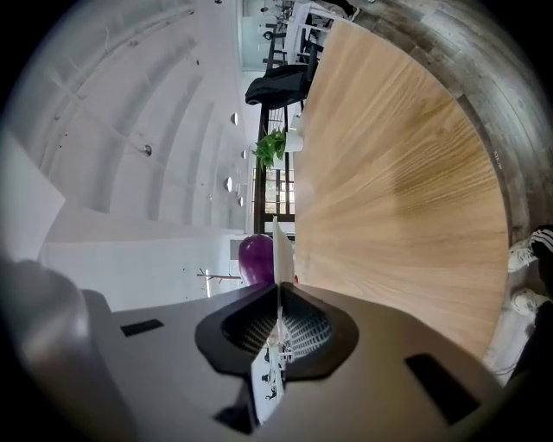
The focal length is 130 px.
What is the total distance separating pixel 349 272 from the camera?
0.258 m

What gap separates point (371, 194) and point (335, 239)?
0.519 ft

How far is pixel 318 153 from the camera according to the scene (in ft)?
1.406

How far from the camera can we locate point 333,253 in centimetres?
33.1

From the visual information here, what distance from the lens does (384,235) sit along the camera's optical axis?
0.173 meters

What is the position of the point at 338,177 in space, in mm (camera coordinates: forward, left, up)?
(310, -152, 110)

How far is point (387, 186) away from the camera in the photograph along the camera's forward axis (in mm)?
165

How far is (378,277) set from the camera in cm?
17.6

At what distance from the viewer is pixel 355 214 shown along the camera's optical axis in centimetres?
24.7

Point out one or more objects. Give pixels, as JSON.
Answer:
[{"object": "eggplant", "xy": [255, 258]}]

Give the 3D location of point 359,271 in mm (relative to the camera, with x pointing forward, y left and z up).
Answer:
(225, -160, -102)

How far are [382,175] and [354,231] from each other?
0.123 meters

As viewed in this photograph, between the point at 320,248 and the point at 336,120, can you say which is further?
the point at 320,248

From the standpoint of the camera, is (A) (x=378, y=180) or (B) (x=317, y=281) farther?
(B) (x=317, y=281)

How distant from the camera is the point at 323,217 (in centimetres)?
40.1

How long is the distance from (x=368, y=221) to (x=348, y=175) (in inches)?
4.62

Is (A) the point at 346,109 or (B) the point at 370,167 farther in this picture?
(A) the point at 346,109

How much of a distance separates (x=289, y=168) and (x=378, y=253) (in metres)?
0.938
